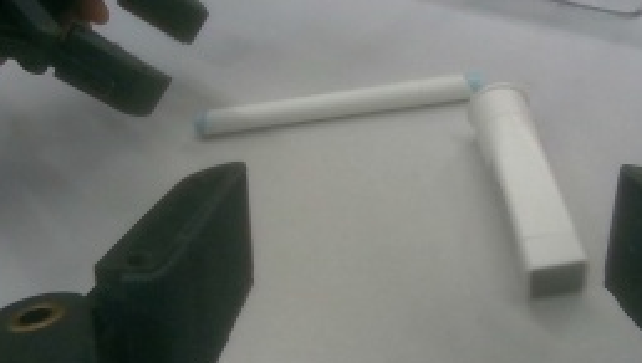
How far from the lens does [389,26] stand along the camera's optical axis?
32.4cm

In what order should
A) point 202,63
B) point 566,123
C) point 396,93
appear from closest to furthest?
1. point 566,123
2. point 396,93
3. point 202,63

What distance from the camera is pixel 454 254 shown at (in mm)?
198

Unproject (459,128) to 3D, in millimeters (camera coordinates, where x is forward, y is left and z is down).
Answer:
(245, -64, -25)

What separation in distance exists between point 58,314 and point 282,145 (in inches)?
8.14

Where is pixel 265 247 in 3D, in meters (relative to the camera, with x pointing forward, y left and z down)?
(0.227, 0.022, 0.027)

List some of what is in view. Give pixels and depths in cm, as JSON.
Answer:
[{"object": "white rectangular tube", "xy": [526, 185], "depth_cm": 18.3}]

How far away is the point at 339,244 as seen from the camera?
21.7 cm

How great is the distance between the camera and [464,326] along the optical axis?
0.18 metres

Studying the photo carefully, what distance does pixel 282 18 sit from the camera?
1.198 feet

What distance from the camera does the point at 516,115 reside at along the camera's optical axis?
0.673 feet

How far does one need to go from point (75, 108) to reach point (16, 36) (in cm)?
14.4

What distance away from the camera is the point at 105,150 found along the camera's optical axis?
1.010 feet

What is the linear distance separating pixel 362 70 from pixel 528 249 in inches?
6.33

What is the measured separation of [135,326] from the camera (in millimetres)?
69

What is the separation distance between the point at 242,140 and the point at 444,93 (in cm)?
10.4

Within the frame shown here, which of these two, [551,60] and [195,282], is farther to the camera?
[551,60]

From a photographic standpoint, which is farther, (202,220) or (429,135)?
(429,135)
